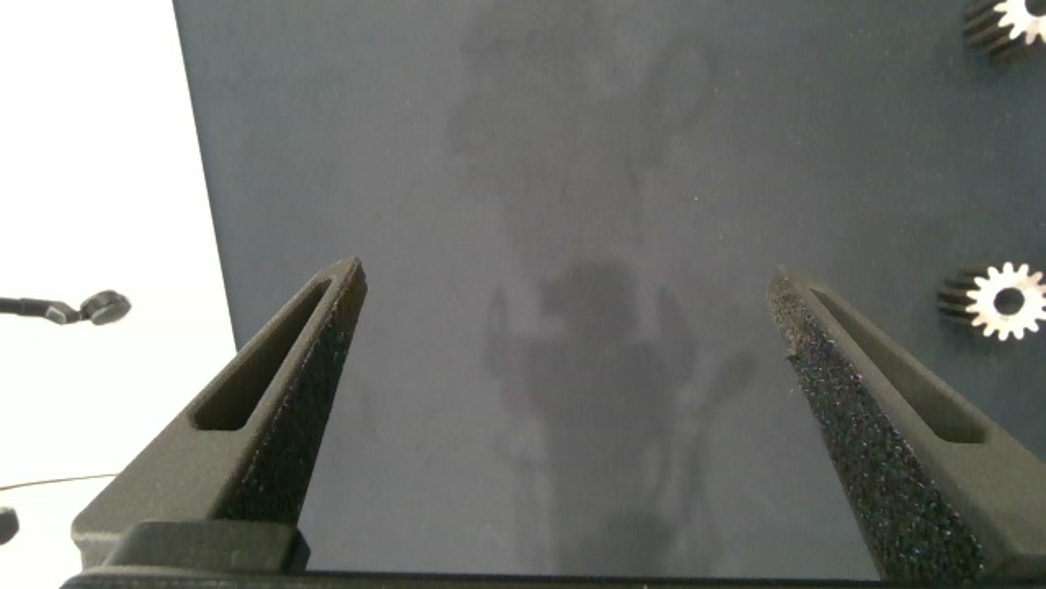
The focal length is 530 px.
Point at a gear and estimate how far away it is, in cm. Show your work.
Location: (971, 296)
Opposite edges: (992, 267), (992, 336)
Apparent span = 336 − 267 = 69 px
Physical span ≈ 3.8 cm
Depth = focal length × physical span ÷ apparent span = 530 × 3.8 ÷ 69 = 29.2 cm
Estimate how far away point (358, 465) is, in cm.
37.0
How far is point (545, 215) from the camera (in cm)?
33.9
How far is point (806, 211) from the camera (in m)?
0.319
